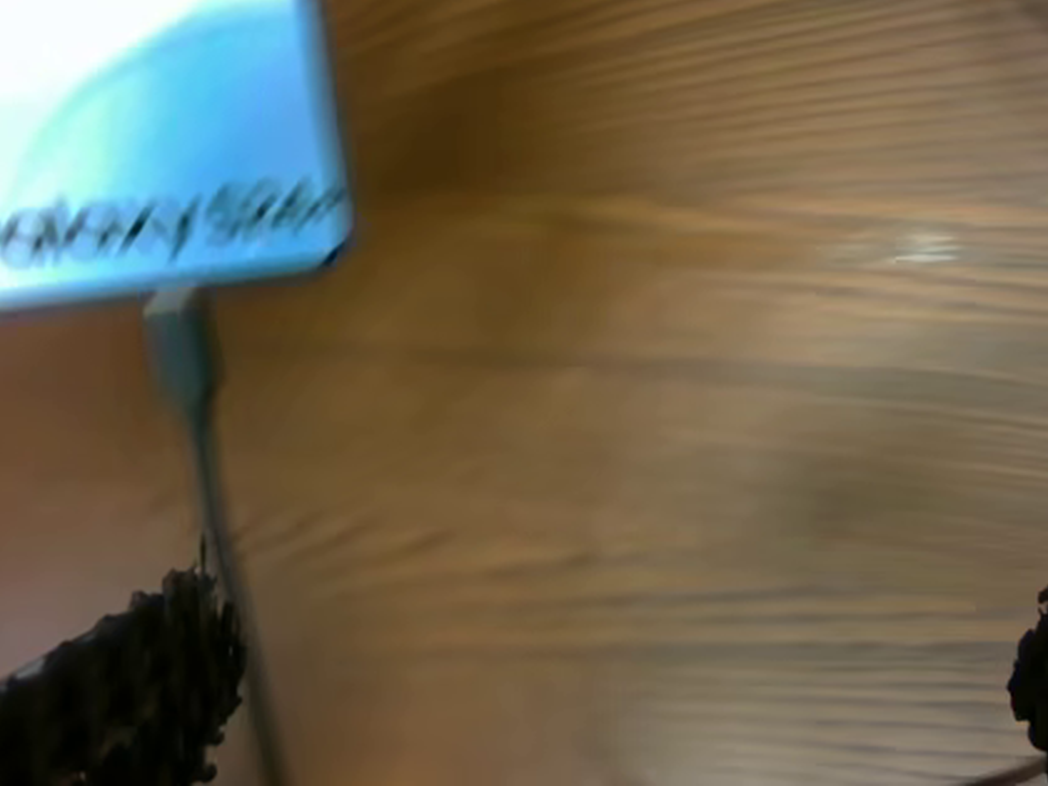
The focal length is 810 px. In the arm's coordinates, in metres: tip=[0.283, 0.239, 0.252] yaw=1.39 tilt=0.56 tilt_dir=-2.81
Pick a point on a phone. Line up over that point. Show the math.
Phone: pixel (98, 53)
Spot straight below the gripper: (829, 447)
Offset right in the picture ~ -0.119 m
Offset up in the picture ~ 0.091 m
Picture right, in the arm's axes = (cos(yaw), sin(yaw)) = (cos(1.39), sin(1.39)) = (0.180, 0.984)
Picture up, in the arm's axes = (-sin(yaw), cos(yaw)) = (-0.984, 0.180)
Move = offset right * picture right + offset up * picture up = -0.119 * (0.180, 0.984) + 0.091 * (-0.984, 0.180) = (-0.111, -0.101) m
Goal = tip + move = (0.283, 0.239) + (-0.111, -0.101) = (0.172, 0.138) m
Length of the move = sqrt((-0.111)**2 + (-0.101)**2) = 0.150 m
Lined up to begin with (within 0.02 m)? 0.150 >= 0.02, so no
